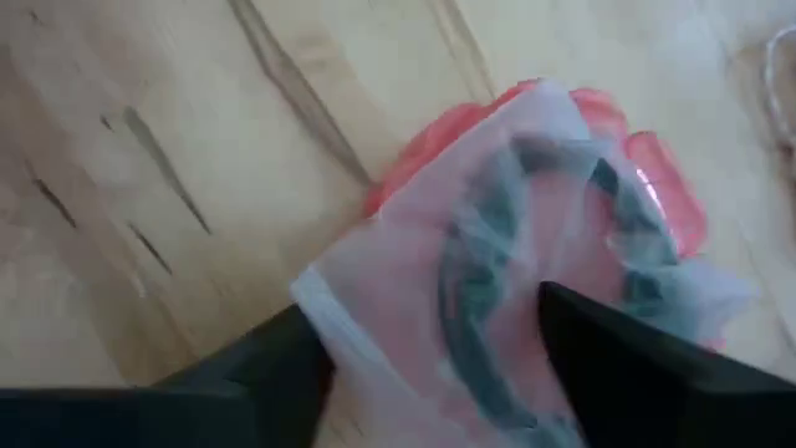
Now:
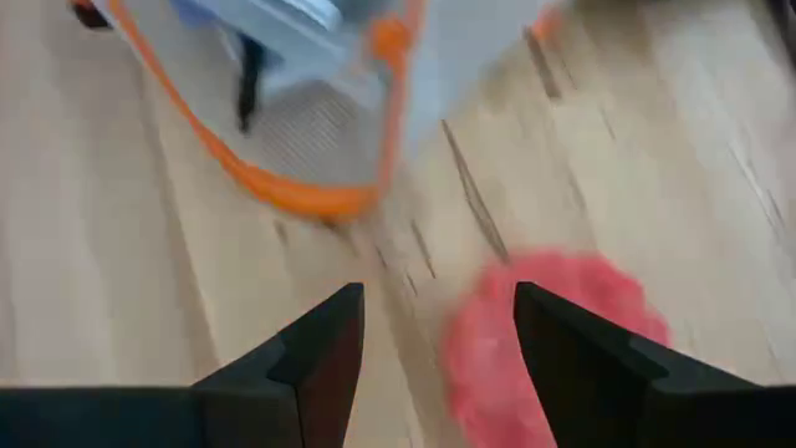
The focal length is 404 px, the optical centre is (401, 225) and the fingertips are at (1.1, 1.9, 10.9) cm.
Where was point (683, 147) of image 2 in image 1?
out of view
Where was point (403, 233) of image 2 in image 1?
[116, 146]
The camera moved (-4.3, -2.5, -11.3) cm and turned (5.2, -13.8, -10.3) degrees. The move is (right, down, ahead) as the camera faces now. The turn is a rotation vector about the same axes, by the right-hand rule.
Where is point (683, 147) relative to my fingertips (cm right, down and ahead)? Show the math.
Match in image 1: out of view, so can't triangulate
Estimated depth ≈ 26.3 cm
Right of the camera ≈ 18.6 cm
Down from the camera ≈ -5.2 cm
Offset = (right, down, depth) - fingertips = (18.6, -5.2, 26.3) - (1.1, 1.9, 10.9) = (17.5, -7.1, 15.4) cm
Would closing now pinch that exact spot? no
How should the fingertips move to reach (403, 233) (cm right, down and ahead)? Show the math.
Match in image 1: (116, 146)
Lens distortion: small
Without the rotation = (116, 146) rotated by (-5.2, 13.8, 10.3) degrees = (258, 156)
Disparity in x = 258 - 403 = -145 px
Pixels from centre = 258 - 401 = -143 px
Depth = (focal length · move right - pixels from centre · move ahead) / disparity = (404 · (-4.3) - (-143) · (-11.3)) / (-145) = (-1737.2 - 1615.9) / (-145) = -3353.1 / (-145) = 23.1 cm
Right of the camera = (x - centre x) · depth / focal length = (403 - 401) · 23.1 / 404 = 0.1 cm
Down from the camera = (y - centre y) · depth / focal length = (233 - 225) · 23.1 / 404 = 0.5 cm
Offset = (right, down, depth) - fingertips = (0.1, 0.5, 23.1) - (1.1, 1.9, 10.9) = (-1.0, -1.4, 12.2) cm
Would closing now pinch that exact spot? no
